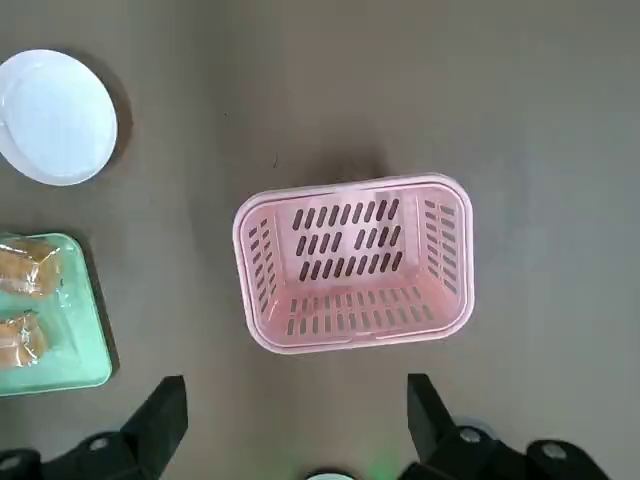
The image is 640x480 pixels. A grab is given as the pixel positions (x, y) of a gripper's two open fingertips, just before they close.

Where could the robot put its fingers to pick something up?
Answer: [[332, 164], [342, 210]]

